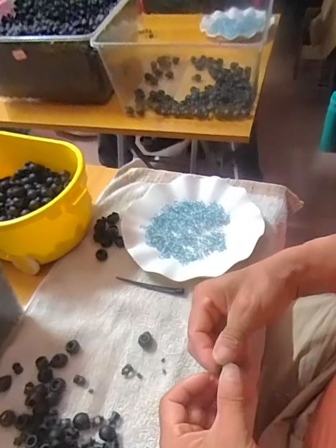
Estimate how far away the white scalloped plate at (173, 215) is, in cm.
50.9
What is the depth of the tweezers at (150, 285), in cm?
46.1
